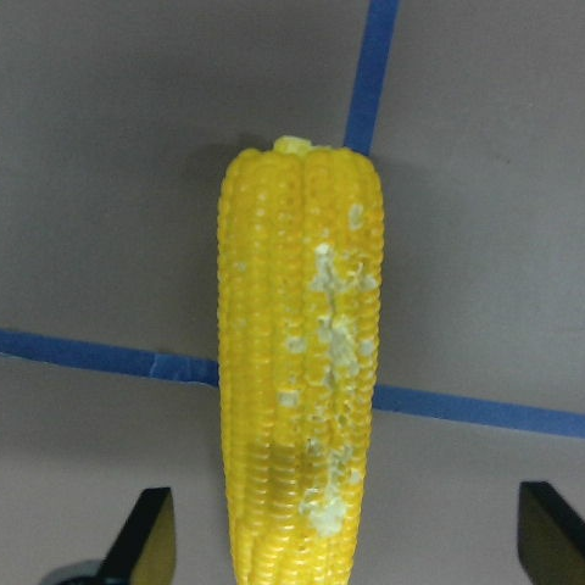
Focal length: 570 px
How much does the wrist need to advance for the fingertips to be even with the corn located at <301, 216>? Reply in plain English.
Answer:
The approach-axis offset between the TCP and the corn located at <301, 216> is 0.5 in.
Is the corn located at <301, 216> found on the right side of the jaws from the camera's view? Yes or no?
Answer:
no
In the camera on the hand, the corn located at <301, 216> is how much up or down from the gripper center line? Reply in plain English.
Answer:
In the wrist view, the vertical jog that puts the tool tip in line with the corn located at <301, 216> is 3.1 in up.
